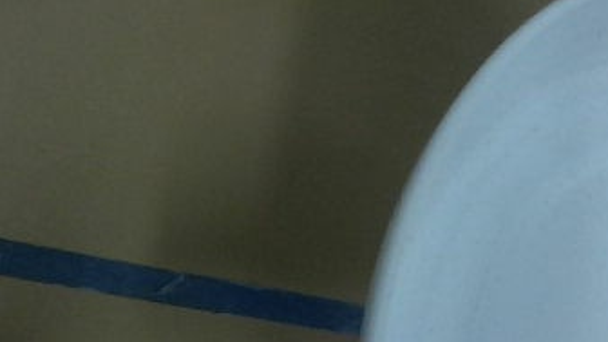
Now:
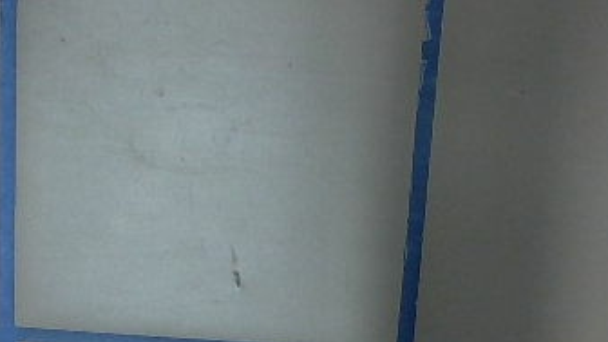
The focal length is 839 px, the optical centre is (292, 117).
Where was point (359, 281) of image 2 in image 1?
out of view
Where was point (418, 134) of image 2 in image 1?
out of view
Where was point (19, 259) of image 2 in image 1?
out of view
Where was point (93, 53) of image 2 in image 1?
out of view
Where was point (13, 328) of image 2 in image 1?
out of view
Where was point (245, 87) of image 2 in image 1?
out of view
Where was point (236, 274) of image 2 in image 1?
out of view
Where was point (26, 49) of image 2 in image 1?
out of view
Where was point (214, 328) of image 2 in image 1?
out of view
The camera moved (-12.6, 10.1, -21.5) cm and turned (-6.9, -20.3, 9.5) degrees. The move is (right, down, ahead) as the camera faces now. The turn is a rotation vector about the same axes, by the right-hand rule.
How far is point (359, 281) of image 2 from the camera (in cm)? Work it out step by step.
Match in image 1: out of view, so can't triangulate
Depth ~ 50.0 cm
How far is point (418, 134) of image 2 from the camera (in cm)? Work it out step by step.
Match in image 1: out of view, so can't triangulate
Depth ~ 48.4 cm
